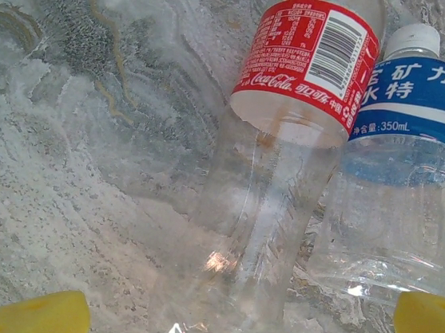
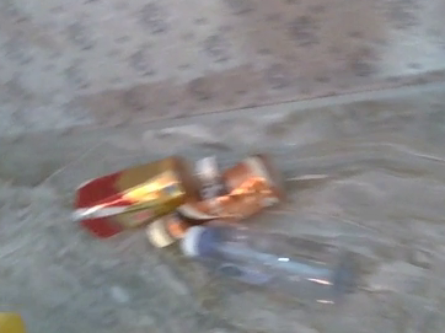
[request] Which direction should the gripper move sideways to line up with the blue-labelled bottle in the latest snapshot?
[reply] right
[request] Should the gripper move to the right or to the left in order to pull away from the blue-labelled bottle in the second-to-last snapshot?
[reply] left
